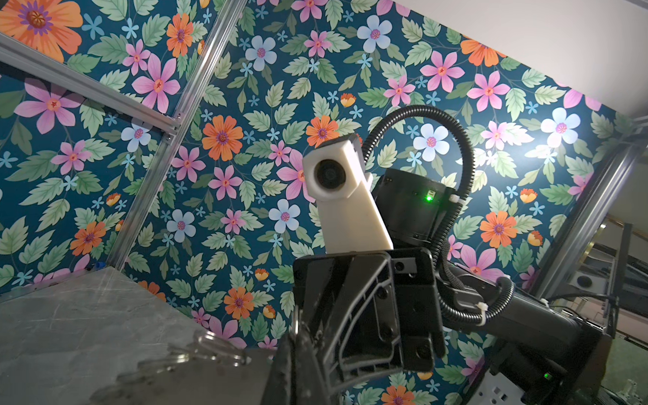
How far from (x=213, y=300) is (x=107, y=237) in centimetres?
32.5

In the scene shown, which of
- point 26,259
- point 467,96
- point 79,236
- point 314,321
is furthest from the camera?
point 467,96

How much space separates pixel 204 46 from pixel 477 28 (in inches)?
27.96

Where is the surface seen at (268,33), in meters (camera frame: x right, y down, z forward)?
(-0.156, -0.433, 0.671)

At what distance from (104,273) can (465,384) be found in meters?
0.982

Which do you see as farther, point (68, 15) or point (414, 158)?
point (414, 158)

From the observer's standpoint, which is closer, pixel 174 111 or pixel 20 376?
pixel 20 376

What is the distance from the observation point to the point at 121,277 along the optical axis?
0.593m

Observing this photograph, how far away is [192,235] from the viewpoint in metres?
0.678

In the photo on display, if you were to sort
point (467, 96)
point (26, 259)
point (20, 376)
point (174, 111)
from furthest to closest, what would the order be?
point (467, 96)
point (174, 111)
point (26, 259)
point (20, 376)

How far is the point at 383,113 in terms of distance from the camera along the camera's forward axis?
2.231 feet

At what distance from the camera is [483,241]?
0.693 meters

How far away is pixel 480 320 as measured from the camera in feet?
0.814

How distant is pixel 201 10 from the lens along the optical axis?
571 mm

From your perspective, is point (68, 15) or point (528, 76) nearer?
point (68, 15)

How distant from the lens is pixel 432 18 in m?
0.683

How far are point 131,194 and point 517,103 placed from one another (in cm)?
103.0

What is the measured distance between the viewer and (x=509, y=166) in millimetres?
689

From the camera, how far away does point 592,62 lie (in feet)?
2.288

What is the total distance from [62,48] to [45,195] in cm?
25.3

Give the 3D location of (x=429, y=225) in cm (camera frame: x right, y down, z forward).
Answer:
(9.4, 2.0, 24.0)

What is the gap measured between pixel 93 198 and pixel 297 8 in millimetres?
680

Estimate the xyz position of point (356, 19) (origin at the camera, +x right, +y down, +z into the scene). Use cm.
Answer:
(8.2, -45.2, 67.5)
